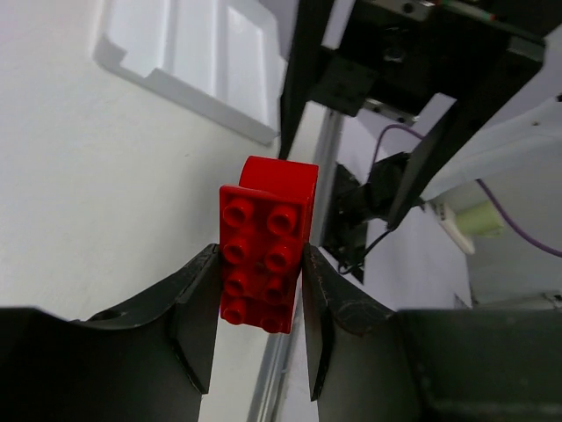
Measured from the camera, the closer of the surface at (513, 304) and the surface at (510, 125) is the surface at (510, 125).
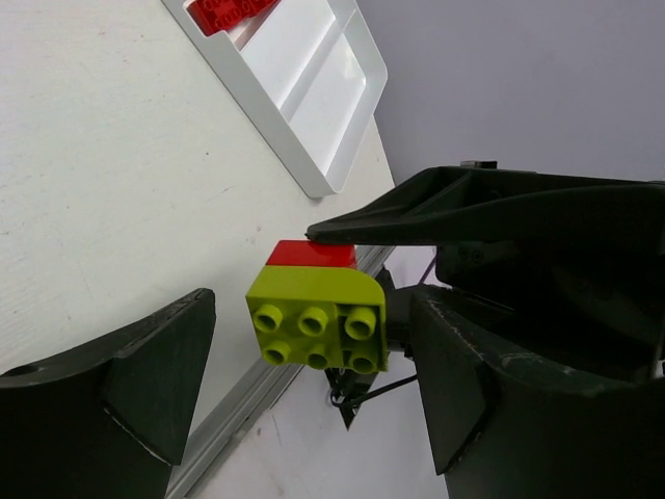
Measured from the camera, the closer of the surface at (201, 188) and the surface at (573, 240) is the surface at (573, 240).
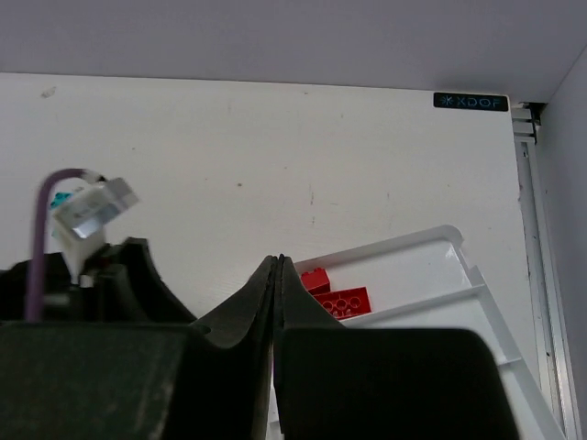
Measured from the camera, the closer of the surface at (271, 332) and the surface at (371, 171) is the surface at (271, 332).
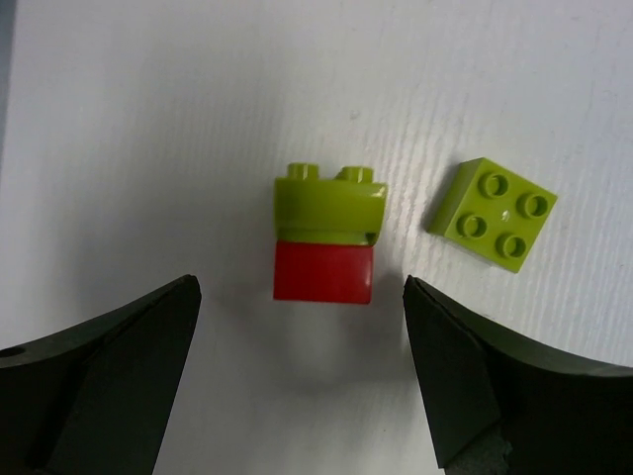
Measured from the camera, the closer of the surface at (510, 174) and the surface at (591, 328) is the surface at (510, 174).
